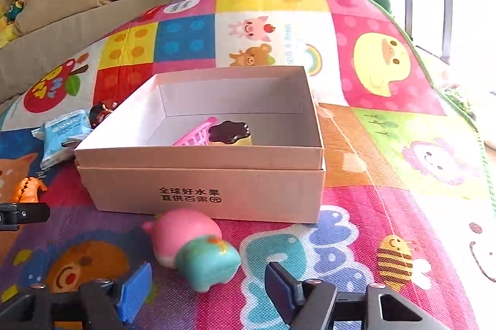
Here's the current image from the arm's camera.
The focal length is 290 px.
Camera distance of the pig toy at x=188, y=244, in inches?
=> around 7 in
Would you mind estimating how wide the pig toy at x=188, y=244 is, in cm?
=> around 4 cm
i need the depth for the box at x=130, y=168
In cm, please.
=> around 22 cm
